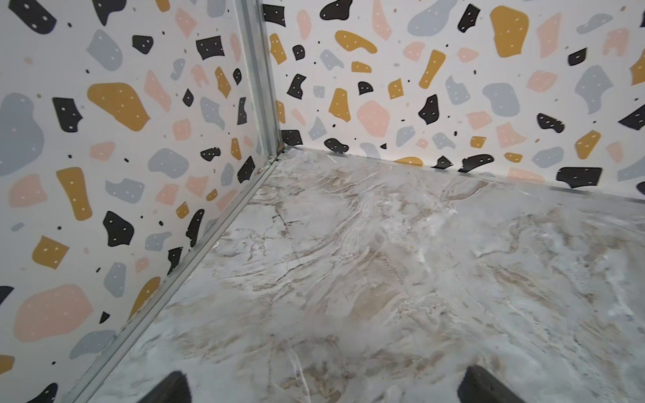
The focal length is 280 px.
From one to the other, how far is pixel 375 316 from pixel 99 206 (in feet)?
1.017

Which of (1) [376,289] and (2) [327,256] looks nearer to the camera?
(1) [376,289]

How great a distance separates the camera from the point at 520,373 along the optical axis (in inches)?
9.24

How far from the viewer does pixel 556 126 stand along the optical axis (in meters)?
0.420

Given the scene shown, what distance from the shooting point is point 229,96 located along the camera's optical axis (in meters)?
0.470

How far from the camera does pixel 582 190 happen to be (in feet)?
1.480

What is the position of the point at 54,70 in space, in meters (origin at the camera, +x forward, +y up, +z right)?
(0.254, 0.105, -0.231)

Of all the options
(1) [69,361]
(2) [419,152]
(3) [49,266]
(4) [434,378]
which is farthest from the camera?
(2) [419,152]

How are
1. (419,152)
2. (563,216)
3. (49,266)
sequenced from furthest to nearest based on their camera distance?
1. (419,152)
2. (563,216)
3. (49,266)

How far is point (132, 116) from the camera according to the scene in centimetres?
32.3

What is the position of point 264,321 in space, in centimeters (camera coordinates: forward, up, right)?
(28.4, -11.7, -6.0)

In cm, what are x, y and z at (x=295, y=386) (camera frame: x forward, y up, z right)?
(23.5, -15.3, -2.3)

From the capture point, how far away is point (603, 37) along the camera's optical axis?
1.163 ft

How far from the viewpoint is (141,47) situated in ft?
1.064

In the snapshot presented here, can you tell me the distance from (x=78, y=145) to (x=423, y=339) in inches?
14.78

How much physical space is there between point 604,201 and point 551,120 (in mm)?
132

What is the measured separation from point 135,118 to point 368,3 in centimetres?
33.5

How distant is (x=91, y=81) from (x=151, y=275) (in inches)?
8.51

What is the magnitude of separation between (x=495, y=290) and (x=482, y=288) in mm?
14

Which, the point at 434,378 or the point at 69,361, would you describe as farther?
the point at 69,361

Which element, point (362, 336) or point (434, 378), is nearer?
point (434, 378)

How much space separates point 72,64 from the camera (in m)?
0.266

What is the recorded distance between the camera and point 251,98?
20.70 inches
